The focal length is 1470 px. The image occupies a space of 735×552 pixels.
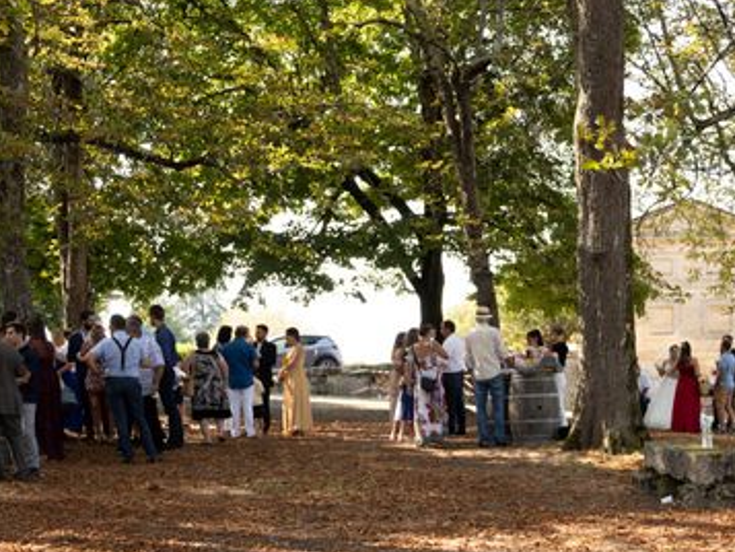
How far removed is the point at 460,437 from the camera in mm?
23224

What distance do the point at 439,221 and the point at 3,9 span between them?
17.7m

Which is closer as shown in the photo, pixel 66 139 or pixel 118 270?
pixel 66 139

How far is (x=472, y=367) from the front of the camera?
21224 mm

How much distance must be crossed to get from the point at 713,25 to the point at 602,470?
8.98 meters

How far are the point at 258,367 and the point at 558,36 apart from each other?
897 centimetres

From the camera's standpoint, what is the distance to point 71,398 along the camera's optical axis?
20952 millimetres

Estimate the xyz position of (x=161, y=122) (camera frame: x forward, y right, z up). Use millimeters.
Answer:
(23764, -3320, 2476)

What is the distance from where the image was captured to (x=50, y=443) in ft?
61.4

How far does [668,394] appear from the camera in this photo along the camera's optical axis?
72.3 feet

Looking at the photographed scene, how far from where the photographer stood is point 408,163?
102ft

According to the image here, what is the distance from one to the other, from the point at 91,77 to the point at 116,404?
7.38 metres

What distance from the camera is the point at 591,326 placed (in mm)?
18587

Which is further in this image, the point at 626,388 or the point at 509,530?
the point at 626,388

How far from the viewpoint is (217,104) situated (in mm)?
26331

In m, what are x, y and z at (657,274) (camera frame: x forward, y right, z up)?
(35.54, 7.04, 0.02)

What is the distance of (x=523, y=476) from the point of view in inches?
651

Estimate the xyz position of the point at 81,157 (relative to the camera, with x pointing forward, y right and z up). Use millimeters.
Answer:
(23530, -4557, 1889)

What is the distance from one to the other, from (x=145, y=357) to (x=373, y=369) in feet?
77.2

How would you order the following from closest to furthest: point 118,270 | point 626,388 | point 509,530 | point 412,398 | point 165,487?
point 509,530, point 165,487, point 626,388, point 412,398, point 118,270

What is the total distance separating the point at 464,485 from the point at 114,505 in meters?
3.83

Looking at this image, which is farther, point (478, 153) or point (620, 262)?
point (478, 153)

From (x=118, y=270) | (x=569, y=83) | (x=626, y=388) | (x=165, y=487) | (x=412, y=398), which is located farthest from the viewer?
(x=118, y=270)
